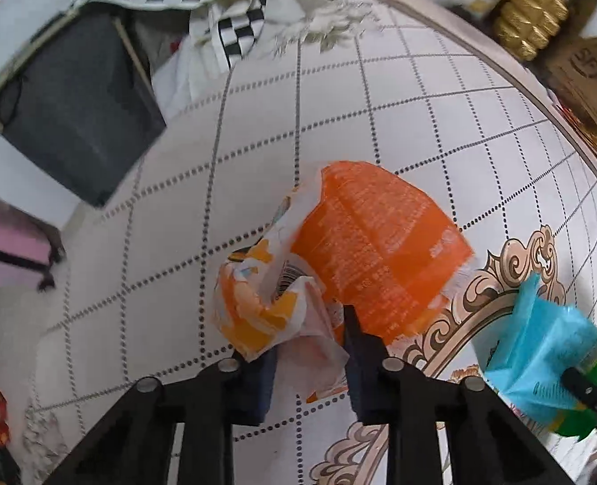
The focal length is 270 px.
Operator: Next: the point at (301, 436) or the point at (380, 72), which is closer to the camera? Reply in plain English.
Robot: The point at (301, 436) is closest.
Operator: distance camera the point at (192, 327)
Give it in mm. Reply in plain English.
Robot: About 176 millimetres.
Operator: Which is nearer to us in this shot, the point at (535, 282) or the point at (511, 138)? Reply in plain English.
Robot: The closer one is the point at (535, 282).
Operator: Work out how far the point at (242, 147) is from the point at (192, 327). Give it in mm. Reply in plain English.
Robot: Roughly 143 millimetres.
